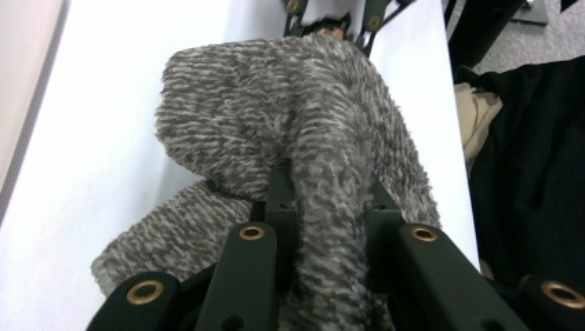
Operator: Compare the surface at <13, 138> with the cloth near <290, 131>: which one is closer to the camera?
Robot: cloth near <290, 131>
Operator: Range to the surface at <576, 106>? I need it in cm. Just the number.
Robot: 27.5
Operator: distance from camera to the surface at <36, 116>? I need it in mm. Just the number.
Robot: 191
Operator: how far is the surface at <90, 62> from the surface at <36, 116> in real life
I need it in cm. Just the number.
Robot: 4.9
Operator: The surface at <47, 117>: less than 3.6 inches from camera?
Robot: nope
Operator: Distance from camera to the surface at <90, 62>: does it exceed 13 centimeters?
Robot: yep
